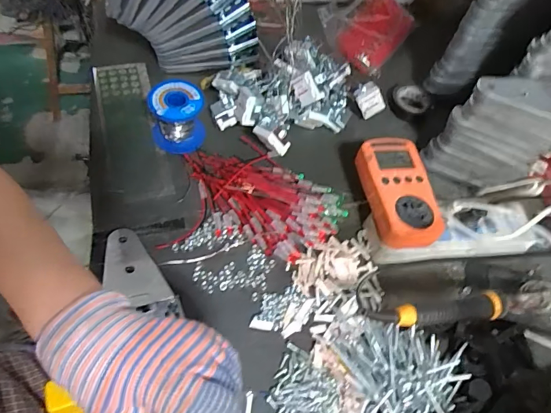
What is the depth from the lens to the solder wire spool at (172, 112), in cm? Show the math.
Edges: (176, 79), (176, 154)
Actual size parallel to the image plane ~ 9.0 cm
Apparent size = 154 - 79 = 75 px
Focal length ~ 410 px
Distance = focal length * actual size / apparent size = 410 * 9.0 / 75 = 49.2 cm
